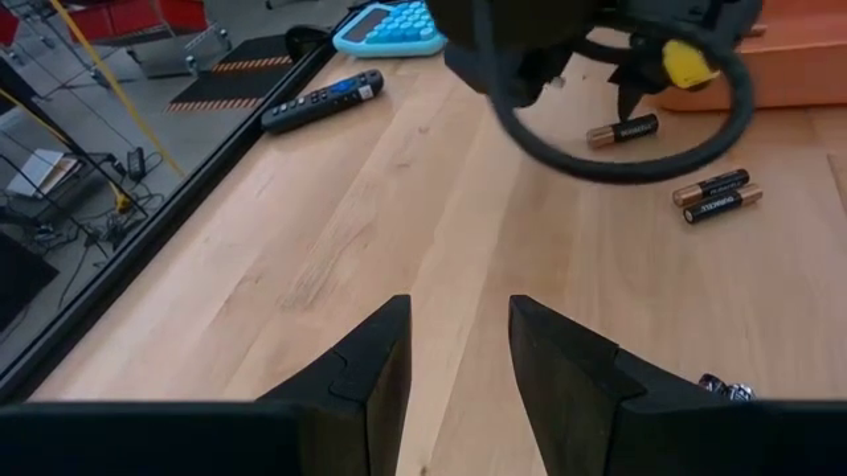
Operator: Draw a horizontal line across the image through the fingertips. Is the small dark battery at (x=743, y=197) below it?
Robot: No
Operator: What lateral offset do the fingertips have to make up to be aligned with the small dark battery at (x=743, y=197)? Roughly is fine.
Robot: Right by 17 cm
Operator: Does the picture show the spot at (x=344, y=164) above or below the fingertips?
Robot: Above
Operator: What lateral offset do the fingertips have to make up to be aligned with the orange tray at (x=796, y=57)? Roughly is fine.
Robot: Right by 22 cm
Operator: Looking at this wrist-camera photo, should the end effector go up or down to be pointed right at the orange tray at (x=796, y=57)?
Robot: Up
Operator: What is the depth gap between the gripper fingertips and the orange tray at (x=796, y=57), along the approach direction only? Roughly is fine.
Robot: 19 cm
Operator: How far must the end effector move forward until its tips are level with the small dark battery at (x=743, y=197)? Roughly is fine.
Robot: 15 cm
